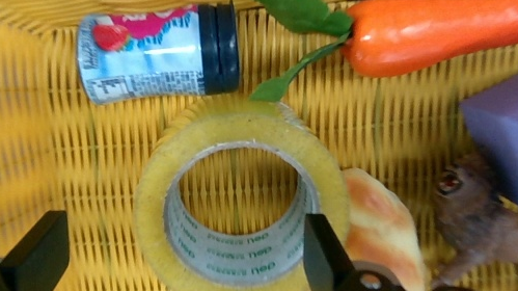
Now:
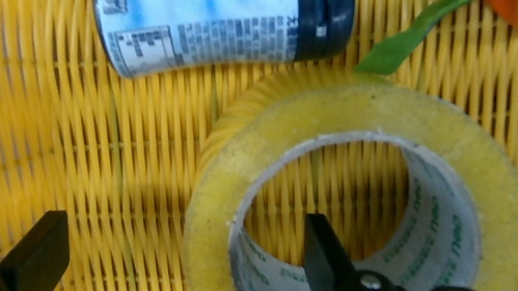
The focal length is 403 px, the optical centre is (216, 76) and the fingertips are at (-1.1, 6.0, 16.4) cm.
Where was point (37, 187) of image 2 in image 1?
[37, 176]
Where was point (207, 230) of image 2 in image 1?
[148, 202]
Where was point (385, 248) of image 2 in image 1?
[280, 220]
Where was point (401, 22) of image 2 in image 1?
[289, 64]
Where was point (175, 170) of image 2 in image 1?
[135, 164]
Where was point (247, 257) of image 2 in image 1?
[181, 223]
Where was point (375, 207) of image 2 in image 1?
[275, 191]
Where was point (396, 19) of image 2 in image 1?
[285, 62]
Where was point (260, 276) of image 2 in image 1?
[189, 236]
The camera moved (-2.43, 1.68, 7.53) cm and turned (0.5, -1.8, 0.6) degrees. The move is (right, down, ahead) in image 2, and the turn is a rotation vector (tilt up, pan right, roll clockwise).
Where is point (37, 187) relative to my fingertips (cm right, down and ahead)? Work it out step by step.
In image 1: (37, 176)
Lens distortion: small, but there's too little parallax to triangulate reliably
Depth by eye ≈ 17.3 cm
Right of the camera = (x - centre x) × depth / focal length = (37 - 216) × 17.3 / 403 = -7.7 cm
Down from the camera = (y - centre y) × depth / focal length = (187 - 76) × 17.3 / 403 = 4.8 cm
From the fingertips = (right, down, depth) - fingertips = (-7.7, 4.8, 17.3) - (-1.1, 6.0, 16.4) = (-6.6, -1.2, 0.9) cm
If I closed now, would that point be between the fingertips? no
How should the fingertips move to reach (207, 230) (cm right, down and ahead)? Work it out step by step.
In image 1: (148, 202)
Lens distortion: small
Without the rotation = (148, 202) rotated by (-0.5, 1.8, -0.6) degrees = (162, 206)
Parallax in x = 162 - 207 = -45 px
Pixels from centre = 162 - 216 = -54 px
Depth = (focal length × move right - pixels from centre × move ahead) / parallax = (403 × (-2.43) - (-54) × 7.53) / (-45) = (-979.29 - (-406.62)) / (-45) = -572.67 / (-45) = 12.7 cm
Right of the camera = (x - centre x) × depth / focal length = (207 - 216) × 12.7 / 403 = -0.3 cm
Down from the camera = (y - centre y) × depth / focal length = (230 - 76) × 12.7 / 403 = 4.9 cm
From the fingertips = (right, down, depth) - fingertips = (-0.3, 4.9, 12.7) - (-1.1, 6.0, 16.4) = (0.8, -1.1, -3.7) cm
If I closed now, would that point be between the fingertips? maybe
